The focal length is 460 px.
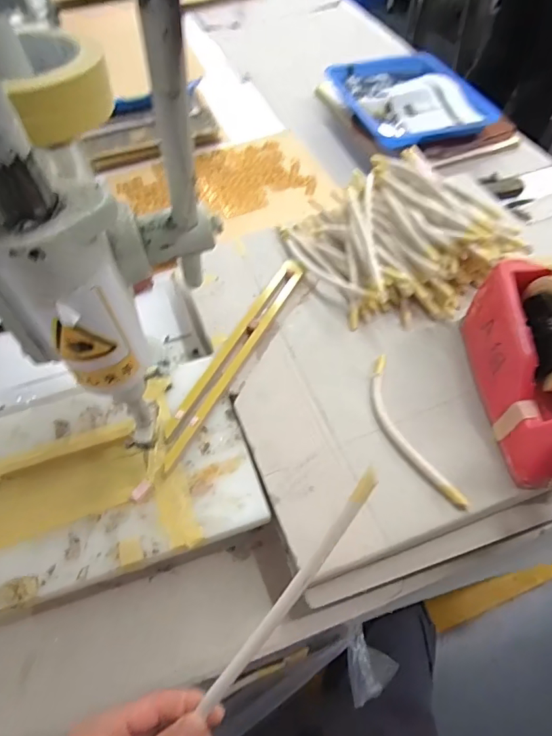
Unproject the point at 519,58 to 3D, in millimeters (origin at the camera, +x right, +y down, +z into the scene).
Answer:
(807, -1025, 1626)

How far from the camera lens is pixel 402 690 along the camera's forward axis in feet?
1.817

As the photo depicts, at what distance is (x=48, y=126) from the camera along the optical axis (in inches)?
10.88

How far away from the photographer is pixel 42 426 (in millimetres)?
476

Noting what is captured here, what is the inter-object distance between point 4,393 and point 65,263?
1.376 ft

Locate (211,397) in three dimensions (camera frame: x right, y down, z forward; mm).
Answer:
(-69, 31, 488)

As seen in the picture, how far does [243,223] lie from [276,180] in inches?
4.94

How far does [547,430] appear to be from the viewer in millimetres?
392

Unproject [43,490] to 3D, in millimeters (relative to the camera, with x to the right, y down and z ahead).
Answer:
(-225, 119, 437)

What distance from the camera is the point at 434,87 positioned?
838 mm

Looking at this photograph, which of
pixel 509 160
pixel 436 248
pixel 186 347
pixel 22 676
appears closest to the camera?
pixel 22 676

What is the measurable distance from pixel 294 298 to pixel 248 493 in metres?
0.251

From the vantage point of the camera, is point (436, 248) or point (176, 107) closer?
point (176, 107)

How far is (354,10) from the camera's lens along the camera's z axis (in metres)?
1.149

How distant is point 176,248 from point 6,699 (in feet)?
1.330

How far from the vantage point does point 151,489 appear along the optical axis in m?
0.431

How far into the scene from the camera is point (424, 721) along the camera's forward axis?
0.535 metres

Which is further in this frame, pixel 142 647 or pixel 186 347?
pixel 186 347

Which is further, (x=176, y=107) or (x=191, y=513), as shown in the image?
(x=191, y=513)

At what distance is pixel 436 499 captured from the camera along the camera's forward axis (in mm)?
416

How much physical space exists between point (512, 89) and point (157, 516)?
6.317ft

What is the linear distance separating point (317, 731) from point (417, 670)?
14.9cm

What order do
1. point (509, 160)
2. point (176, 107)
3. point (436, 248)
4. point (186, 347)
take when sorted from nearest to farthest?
point (176, 107), point (436, 248), point (186, 347), point (509, 160)
